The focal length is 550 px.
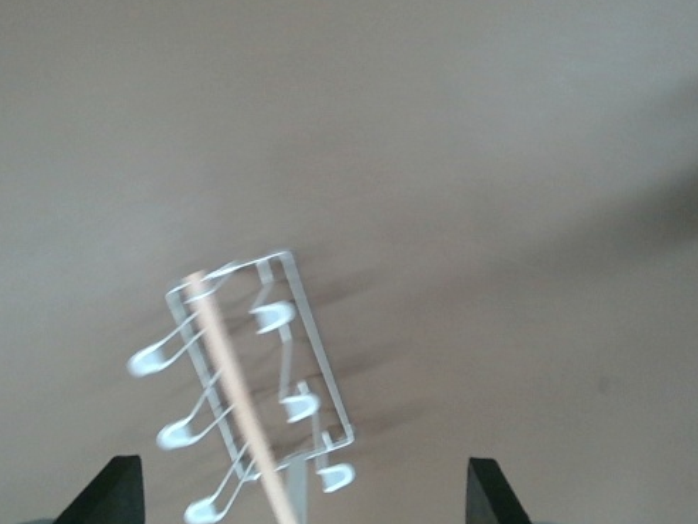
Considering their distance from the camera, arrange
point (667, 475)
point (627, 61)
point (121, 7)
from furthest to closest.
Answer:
1. point (667, 475)
2. point (627, 61)
3. point (121, 7)

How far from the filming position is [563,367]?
2.080 ft

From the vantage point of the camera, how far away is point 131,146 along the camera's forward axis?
57.9cm

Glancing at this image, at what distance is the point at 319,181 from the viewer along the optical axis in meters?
0.596

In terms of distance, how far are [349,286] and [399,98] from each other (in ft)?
0.684

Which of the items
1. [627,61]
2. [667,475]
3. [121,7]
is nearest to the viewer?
[121,7]

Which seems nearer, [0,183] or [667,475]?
[0,183]

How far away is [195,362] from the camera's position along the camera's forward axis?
1.974 feet

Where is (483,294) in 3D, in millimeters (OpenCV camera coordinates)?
(150, 37, 620)

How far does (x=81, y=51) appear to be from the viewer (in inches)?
22.34

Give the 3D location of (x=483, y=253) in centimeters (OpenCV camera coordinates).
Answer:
(14.9, -0.9, 61.6)

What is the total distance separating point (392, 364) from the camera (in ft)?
2.032

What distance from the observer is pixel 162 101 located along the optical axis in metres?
0.578

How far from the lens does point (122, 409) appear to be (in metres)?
0.602

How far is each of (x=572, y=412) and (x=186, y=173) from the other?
1.687 feet

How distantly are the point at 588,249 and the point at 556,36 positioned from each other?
0.234m

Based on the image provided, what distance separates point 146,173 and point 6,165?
14.6cm

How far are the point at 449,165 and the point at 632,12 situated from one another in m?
0.257

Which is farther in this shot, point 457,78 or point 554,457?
point 554,457

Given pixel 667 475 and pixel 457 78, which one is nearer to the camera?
pixel 457 78

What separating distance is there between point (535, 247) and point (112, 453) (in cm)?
52.9

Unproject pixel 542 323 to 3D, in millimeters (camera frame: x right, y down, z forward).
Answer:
(221, 70, 628)

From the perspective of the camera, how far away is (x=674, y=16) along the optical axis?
0.610m
